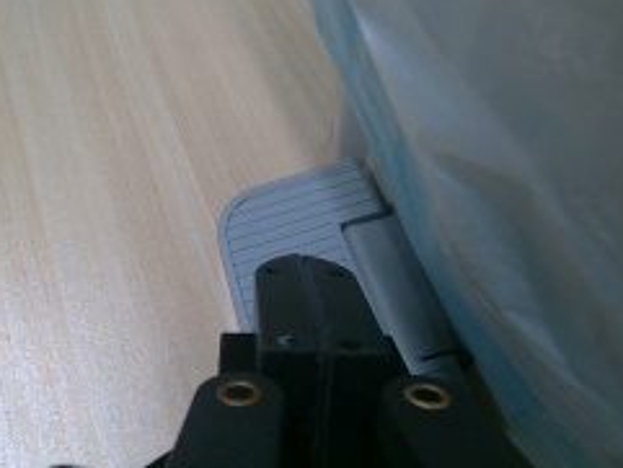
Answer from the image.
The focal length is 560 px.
In this photo, does the grey ribbed pedal at (283, 228) lie less than 80 millimeters from the point the shot was taken from? -> No.
Determine the additional camera distance of point (345, 169) over point (378, 360). (in mm) Number only. -> 54
Does point (389, 409) appear closer to the camera than point (445, 345) in this picture? -> Yes.
For this image, is point (213, 3) less than 350 millimeters away from the camera? -> Yes.
Find the real distance, not the image one, between point (16, 107) and the grey ribbed pedal at (283, 228). (in mm) Number only. -> 94
What's the camera's distance to point (425, 308) in mm? Number only. -> 100
Say the depth of point (16, 107). (in mm) Number only. -> 152
